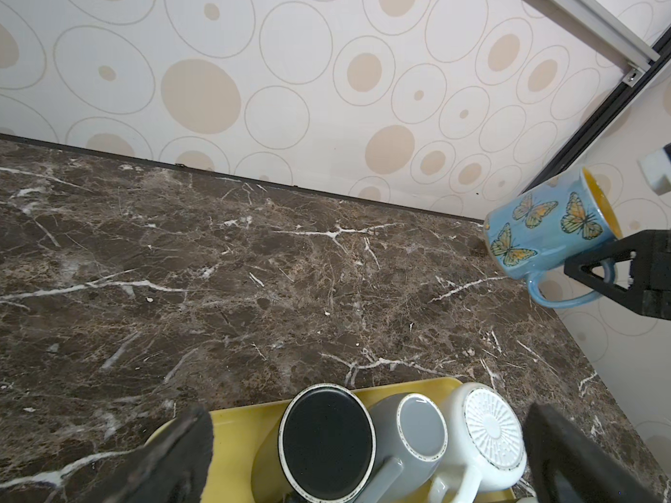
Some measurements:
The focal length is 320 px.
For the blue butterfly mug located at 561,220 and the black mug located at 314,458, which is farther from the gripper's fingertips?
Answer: The blue butterfly mug
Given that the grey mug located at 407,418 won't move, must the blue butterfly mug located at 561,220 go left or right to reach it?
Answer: Left
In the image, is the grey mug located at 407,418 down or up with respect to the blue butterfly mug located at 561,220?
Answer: Down
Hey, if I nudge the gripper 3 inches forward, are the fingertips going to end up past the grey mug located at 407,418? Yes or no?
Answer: No
